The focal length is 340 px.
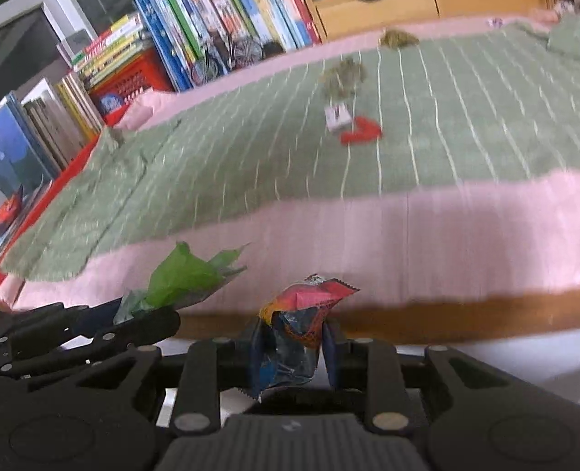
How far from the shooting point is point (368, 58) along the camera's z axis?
0.446m

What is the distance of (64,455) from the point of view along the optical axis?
0.039 metres

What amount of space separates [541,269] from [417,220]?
0.088 meters

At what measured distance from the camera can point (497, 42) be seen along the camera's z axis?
1.183 ft

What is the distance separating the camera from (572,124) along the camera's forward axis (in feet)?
0.691

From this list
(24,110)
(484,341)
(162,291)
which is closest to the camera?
(484,341)

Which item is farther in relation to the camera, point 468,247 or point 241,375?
point 468,247

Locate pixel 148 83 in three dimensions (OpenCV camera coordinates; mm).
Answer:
(-332, -359, 696)

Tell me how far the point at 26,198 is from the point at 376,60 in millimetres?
703

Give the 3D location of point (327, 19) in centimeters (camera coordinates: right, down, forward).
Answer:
(7.2, -42.6, 57.2)

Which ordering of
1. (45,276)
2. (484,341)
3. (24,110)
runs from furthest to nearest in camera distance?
1. (24,110)
2. (45,276)
3. (484,341)

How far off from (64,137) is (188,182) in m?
0.511

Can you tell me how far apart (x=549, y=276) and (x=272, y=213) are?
0.680 ft

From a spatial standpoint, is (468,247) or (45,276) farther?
(45,276)

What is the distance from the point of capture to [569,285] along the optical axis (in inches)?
5.62

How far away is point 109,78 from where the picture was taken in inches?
27.11

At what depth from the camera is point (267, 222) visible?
270 millimetres

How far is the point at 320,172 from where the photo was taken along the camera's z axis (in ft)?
0.939

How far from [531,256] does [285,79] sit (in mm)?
446

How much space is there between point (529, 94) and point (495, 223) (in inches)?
7.42

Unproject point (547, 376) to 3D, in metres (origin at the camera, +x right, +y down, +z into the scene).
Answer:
(0.130, 0.070, 0.124)

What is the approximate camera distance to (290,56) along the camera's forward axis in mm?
598

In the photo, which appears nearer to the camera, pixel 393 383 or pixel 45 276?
pixel 393 383
